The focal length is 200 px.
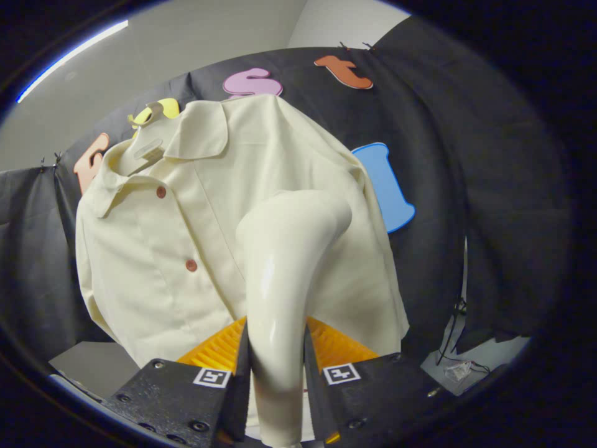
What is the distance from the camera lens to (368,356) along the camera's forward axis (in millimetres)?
80

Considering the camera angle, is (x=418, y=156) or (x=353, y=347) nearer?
(x=353, y=347)

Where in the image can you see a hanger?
(149,133)

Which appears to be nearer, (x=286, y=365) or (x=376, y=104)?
(x=286, y=365)

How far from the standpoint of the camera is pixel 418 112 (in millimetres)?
551

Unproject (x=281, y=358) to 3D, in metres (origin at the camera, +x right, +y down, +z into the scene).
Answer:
(-0.007, 0.085, 0.089)

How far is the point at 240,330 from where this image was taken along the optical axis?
110mm

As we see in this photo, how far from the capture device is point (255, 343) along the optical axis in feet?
0.313

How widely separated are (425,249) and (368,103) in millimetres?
607

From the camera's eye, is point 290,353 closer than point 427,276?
Yes

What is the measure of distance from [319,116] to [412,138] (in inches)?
13.13

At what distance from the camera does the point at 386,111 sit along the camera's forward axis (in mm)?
583

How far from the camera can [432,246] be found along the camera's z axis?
0.532 m

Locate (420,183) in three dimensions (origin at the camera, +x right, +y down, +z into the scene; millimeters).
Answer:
(389, -149, 551)

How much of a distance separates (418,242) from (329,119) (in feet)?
1.727

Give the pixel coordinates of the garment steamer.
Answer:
(283, 274)

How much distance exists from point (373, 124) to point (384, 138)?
7.0 centimetres

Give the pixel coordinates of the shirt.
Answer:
[174,249]

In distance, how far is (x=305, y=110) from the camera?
592mm

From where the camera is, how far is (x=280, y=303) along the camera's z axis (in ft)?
0.344
